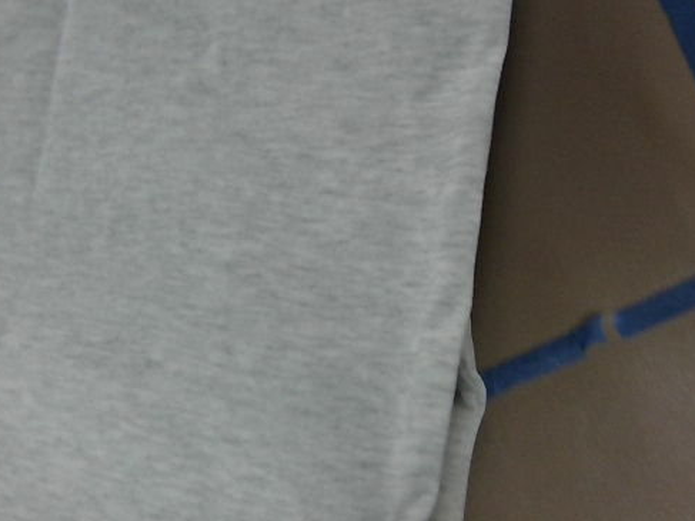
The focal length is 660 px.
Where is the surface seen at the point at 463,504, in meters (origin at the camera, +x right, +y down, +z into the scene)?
(0.033, 0.070, 0.194)

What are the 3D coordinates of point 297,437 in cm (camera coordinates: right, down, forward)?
(-1.6, 5.5, 21.0)

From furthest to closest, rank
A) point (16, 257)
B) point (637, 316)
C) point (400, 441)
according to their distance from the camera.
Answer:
point (16, 257) → point (637, 316) → point (400, 441)

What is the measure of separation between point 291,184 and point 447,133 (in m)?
0.053

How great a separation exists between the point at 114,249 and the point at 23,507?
0.326 feet

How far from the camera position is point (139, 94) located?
226 mm

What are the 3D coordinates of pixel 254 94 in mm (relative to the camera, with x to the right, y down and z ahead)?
(-31, -56, 219)

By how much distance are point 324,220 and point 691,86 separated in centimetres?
12.3

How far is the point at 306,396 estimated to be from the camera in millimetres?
210

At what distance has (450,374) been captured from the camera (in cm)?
19.5

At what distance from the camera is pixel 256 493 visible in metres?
0.213

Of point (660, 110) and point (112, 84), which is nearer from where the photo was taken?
point (660, 110)

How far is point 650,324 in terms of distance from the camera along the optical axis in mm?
220

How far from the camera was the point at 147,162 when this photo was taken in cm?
22.8

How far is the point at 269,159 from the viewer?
0.717 feet

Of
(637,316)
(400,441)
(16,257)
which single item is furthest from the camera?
(16,257)

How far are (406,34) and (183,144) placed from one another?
8.4cm

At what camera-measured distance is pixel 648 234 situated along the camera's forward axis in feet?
0.705

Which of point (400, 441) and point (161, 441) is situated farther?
point (161, 441)

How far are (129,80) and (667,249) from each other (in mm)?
190

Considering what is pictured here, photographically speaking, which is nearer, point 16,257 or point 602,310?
point 602,310

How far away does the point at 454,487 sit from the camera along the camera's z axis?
19.4cm

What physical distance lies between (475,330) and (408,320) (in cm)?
3.5
